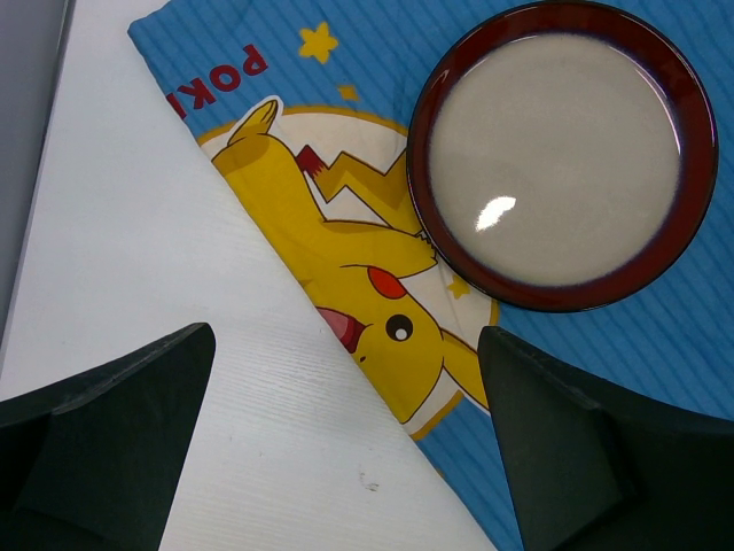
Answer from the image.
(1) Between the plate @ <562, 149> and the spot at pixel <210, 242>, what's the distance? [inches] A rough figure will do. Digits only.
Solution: 10
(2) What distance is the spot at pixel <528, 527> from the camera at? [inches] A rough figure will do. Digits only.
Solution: 4
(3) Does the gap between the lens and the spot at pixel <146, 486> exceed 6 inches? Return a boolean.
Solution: False
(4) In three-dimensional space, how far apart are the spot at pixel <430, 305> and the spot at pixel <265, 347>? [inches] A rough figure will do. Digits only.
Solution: 5
